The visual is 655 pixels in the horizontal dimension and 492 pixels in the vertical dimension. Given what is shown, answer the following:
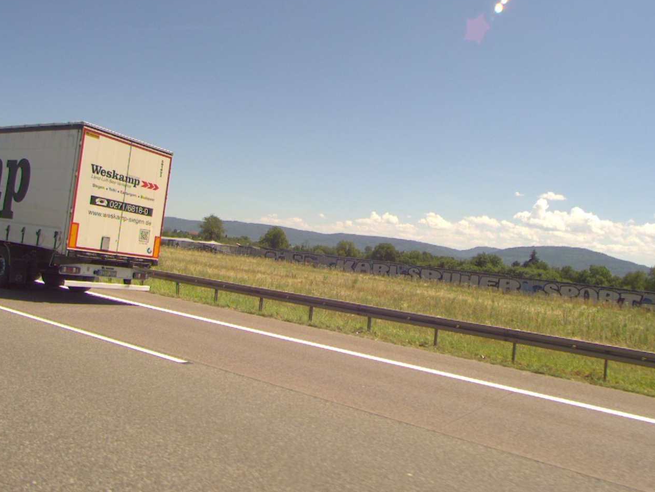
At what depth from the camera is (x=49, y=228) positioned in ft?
39.9

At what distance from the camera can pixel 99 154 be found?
11286 millimetres

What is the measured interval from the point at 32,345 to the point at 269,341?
440cm

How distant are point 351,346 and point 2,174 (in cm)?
1007

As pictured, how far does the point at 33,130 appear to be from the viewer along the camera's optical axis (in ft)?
42.4

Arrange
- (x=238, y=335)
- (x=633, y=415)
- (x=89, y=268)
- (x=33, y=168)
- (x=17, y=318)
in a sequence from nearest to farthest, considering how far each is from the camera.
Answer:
(x=633, y=415) < (x=17, y=318) < (x=238, y=335) < (x=89, y=268) < (x=33, y=168)

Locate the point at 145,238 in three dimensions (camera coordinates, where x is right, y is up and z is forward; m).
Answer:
(-4.26, 0.15, 12.18)

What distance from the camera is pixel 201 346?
8785 millimetres

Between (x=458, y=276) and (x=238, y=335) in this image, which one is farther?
(x=458, y=276)

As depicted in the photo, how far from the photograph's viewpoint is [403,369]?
9.12 m

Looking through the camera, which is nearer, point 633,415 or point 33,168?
point 633,415

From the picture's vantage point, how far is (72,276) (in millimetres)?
13821

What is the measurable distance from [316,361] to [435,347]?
4837mm

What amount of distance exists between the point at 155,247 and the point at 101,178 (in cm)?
203

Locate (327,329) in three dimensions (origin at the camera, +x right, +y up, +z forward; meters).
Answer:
(0.02, -2.20, 13.95)

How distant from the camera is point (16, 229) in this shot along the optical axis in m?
12.9

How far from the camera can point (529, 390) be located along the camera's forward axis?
8668 millimetres

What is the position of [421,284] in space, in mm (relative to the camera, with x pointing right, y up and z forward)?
(10290, -4084, 56005)

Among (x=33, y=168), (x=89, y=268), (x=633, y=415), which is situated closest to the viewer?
(x=633, y=415)

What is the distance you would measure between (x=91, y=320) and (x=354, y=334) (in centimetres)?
637

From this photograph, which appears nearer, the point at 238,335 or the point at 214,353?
the point at 214,353

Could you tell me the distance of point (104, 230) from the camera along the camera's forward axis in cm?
1125

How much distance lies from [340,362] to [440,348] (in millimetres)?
4908
